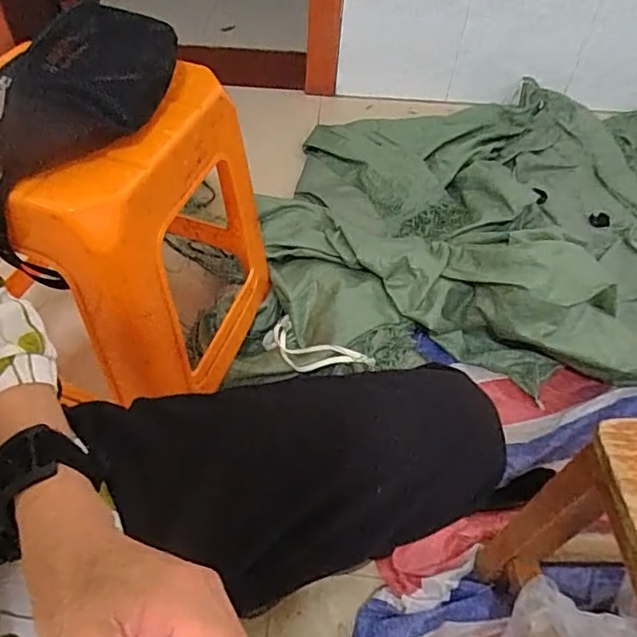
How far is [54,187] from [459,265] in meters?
0.651

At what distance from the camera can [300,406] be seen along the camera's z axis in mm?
436

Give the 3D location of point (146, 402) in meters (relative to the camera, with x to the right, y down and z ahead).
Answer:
(-0.142, 0.069, 0.454)

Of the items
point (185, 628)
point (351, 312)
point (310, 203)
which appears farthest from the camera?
point (310, 203)

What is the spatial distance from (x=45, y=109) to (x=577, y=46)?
4.538 feet

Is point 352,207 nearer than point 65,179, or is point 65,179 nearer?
point 65,179

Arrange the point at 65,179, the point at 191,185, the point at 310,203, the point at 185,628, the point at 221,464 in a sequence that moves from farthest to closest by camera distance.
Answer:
the point at 310,203 > the point at 191,185 > the point at 65,179 > the point at 221,464 > the point at 185,628

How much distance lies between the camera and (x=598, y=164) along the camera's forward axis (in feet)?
4.335

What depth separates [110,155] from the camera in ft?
1.677

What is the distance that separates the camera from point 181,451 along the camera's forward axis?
16.49 inches

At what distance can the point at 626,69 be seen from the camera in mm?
1433

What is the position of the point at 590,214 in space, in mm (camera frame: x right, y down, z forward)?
(575, -224, 1200)

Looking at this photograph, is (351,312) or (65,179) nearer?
(65,179)

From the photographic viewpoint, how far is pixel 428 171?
1.160m

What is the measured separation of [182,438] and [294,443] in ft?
0.281

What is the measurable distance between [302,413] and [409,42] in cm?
120.0

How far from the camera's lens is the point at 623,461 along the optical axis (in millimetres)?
459

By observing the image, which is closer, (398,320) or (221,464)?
(221,464)

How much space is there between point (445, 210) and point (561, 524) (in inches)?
27.28

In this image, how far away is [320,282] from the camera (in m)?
0.917

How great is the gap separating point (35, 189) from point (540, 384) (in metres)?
0.796

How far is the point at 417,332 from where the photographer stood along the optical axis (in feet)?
2.967

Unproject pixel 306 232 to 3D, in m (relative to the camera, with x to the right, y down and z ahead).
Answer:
(-0.023, -0.157, 0.995)
